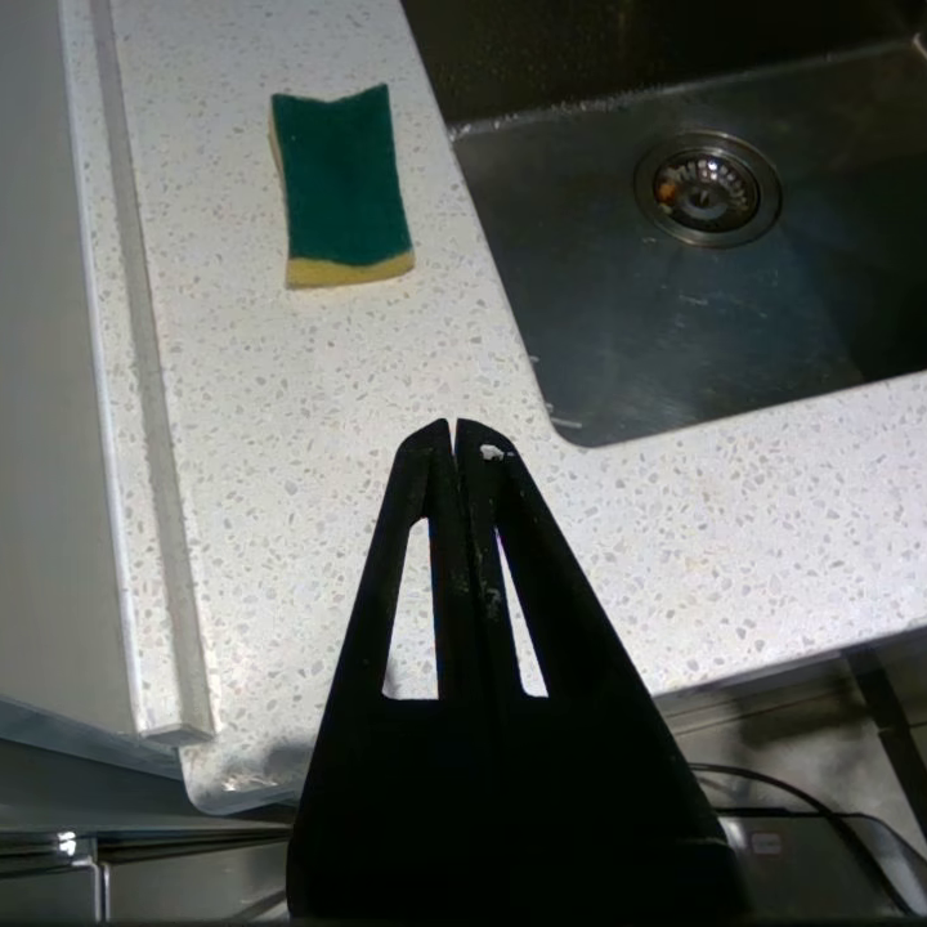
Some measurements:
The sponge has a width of 5.2 cm.
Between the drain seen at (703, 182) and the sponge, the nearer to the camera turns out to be the sponge.
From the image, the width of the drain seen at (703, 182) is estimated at 11.8 cm.
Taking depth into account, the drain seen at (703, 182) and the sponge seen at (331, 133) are 41.0 cm apart.
